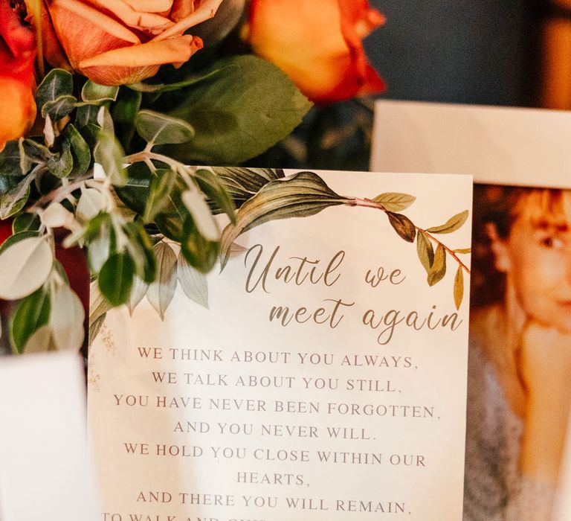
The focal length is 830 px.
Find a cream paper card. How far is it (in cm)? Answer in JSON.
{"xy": [299, 368], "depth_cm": 33.7}
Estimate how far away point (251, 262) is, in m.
0.337
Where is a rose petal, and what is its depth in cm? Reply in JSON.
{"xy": [138, 59], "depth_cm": 30.6}
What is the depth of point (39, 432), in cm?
33.4
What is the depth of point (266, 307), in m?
0.337
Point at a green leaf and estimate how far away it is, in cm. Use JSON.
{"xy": [239, 112], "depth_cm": 33.7}
